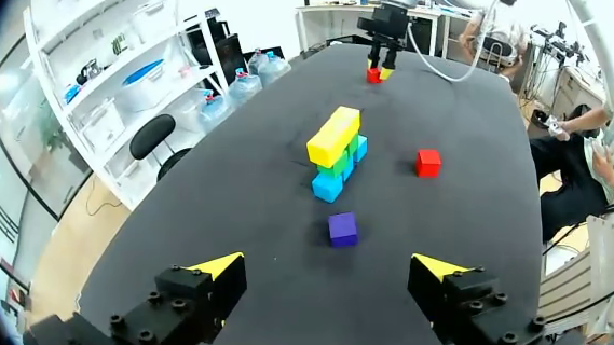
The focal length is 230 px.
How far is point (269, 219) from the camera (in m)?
0.307
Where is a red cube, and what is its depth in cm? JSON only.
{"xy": [427, 157], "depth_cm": 31.3}
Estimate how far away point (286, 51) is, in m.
2.562
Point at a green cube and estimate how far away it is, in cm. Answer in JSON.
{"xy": [333, 171], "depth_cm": 29.0}
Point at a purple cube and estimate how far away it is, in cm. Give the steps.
Position in the image: (341, 223)
Endpoints: (341, 214), (344, 245)
Size in pixels = √((344 - 341)² + (245 - 214)²) = 31 px
Actual size ≈ 3.8 cm
Distance from the camera = focal length · actual size / size in pixels = 230 · 3.8 / 31 = 28.2 cm
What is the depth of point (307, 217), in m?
0.304
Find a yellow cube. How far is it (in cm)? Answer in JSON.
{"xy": [327, 147], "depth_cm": 26.0}
